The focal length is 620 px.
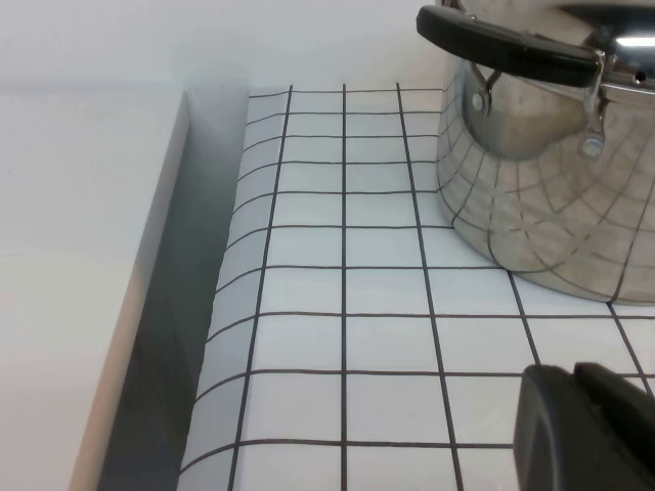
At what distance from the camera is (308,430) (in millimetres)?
292

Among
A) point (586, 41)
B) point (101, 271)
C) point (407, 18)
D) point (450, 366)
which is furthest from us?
point (407, 18)

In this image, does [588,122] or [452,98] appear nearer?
[588,122]

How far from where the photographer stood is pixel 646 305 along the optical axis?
0.343 meters

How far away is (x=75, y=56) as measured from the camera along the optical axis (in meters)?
0.566

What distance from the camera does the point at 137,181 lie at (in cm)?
46.1

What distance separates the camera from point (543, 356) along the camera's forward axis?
321 mm

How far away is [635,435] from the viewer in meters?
0.087

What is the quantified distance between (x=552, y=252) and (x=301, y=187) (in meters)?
0.186

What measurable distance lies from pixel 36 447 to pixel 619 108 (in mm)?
303

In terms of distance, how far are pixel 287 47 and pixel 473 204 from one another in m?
0.277

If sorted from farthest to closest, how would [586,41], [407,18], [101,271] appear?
[407,18] > [101,271] > [586,41]

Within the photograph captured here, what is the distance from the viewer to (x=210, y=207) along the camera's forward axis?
2.195 ft

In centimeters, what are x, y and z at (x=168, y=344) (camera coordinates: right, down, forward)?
(-17.2, 10.1, 68.6)

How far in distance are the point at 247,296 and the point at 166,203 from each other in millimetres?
140

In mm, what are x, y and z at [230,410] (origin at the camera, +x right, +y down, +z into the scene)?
(-46, 78, 308)

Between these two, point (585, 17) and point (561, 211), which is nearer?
point (585, 17)

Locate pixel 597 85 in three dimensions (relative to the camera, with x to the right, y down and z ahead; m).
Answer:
(0.115, -0.071, 0.263)

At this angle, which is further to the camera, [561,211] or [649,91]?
[561,211]

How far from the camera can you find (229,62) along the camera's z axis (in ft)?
1.870

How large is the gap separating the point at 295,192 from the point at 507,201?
0.160m

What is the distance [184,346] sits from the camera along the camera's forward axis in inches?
29.06

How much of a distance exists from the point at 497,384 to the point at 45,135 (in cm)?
41.3
